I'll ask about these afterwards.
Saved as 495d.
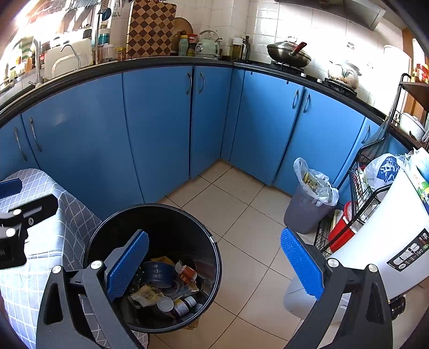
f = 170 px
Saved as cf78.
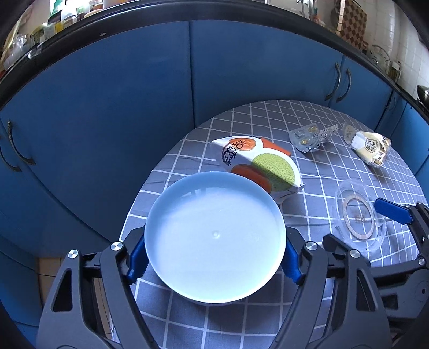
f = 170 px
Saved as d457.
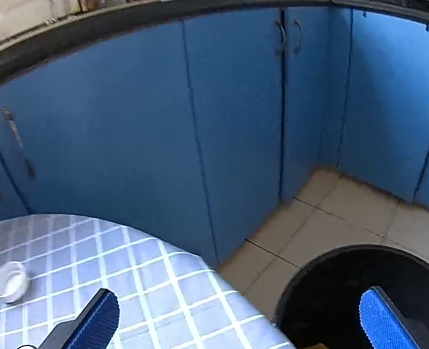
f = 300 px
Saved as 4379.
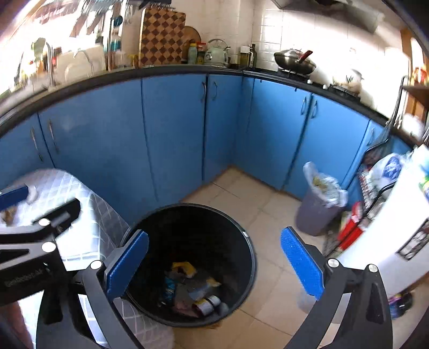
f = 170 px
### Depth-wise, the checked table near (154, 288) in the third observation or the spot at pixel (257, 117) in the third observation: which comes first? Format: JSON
{"value": "checked table near (154, 288) in the third observation"}

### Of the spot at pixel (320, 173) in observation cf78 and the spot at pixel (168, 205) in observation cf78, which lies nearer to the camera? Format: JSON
{"value": "spot at pixel (168, 205) in observation cf78"}

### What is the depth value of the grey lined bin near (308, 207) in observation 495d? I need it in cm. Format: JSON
{"value_cm": 75.0}

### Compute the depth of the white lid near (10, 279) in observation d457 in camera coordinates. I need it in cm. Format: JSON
{"value_cm": 21.4}

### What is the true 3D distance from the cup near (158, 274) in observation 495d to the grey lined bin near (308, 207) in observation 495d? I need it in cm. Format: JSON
{"value_cm": 75.3}

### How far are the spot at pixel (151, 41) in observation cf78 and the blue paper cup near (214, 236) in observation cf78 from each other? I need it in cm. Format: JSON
{"value_cm": 22.6}

